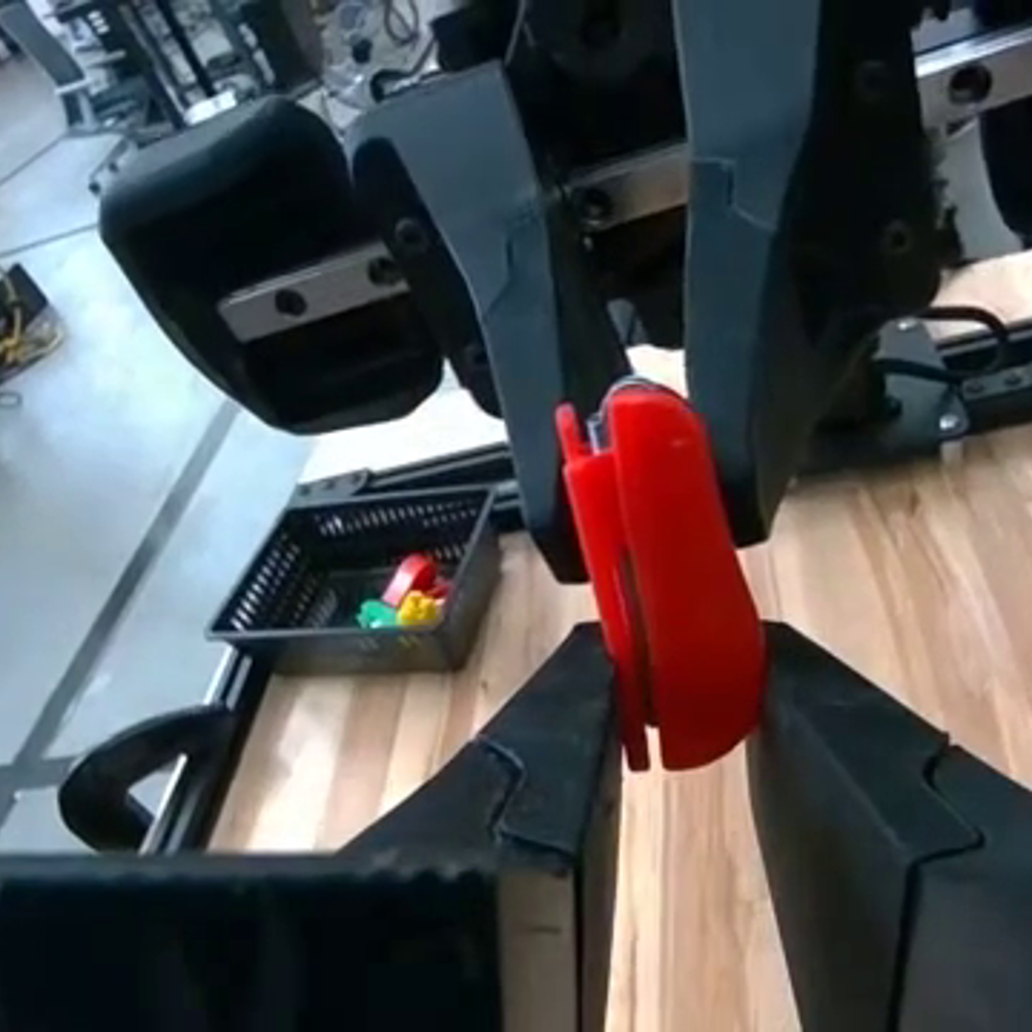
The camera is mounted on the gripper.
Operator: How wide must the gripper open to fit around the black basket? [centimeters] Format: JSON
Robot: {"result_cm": 15.9}
